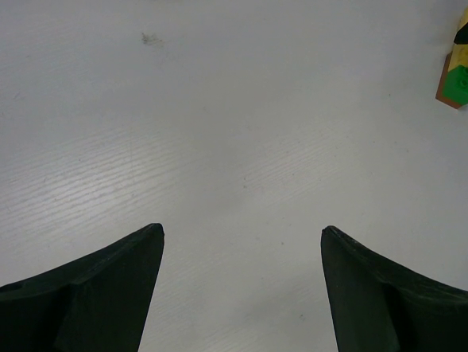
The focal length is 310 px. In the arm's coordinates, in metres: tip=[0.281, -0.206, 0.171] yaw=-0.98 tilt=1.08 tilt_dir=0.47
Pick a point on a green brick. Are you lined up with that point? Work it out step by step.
Green brick: pixel (462, 87)
Going straight down, the gripper lands at: (210, 242)
Offset right in the picture ≈ 0.271 m
Offset up in the picture ≈ 0.173 m
Picture right, in the arm's axes = (cos(yaw), sin(yaw)) = (cos(-0.98), sin(-0.98)) = (0.557, -0.830)
Picture up, in the arm's axes = (-sin(yaw), cos(yaw)) = (0.830, 0.557)
Move = offset right × picture right + offset up × picture up = 0.271 × (0.557, -0.830) + 0.173 × (0.830, 0.557) = (0.295, -0.129) m
Target = tip + move = (0.281, -0.206) + (0.295, -0.129) = (0.576, -0.335) m
Distance to move = √(0.295² + (-0.129)²) = 0.322 m
Lined up (within 0.02 m)? 0.322 ≥ 0.02, so no
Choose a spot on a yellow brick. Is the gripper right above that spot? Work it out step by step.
Yellow brick: pixel (465, 55)
Going straight down, the gripper lands at: (210, 242)
Offset right in the picture ≈ 0.287 m
Offset up in the picture ≈ 0.218 m
Picture right, in the arm's axes = (cos(yaw), sin(yaw)) = (cos(-0.98), sin(-0.98)) = (0.557, -0.830)
Picture up, in the arm's axes = (-sin(yaw), cos(yaw)) = (0.830, 0.557)
Move = offset right × picture right + offset up × picture up = 0.287 × (0.557, -0.830) + 0.218 × (0.830, 0.557) = (0.341, -0.117) m
Target = tip + move = (0.281, -0.206) + (0.341, -0.117) = (0.622, -0.323) m
Distance to move = √(0.341² + (-0.117)²) = 0.361 m
Lined up (within 0.02 m)? 0.361 ≥ 0.02, so no
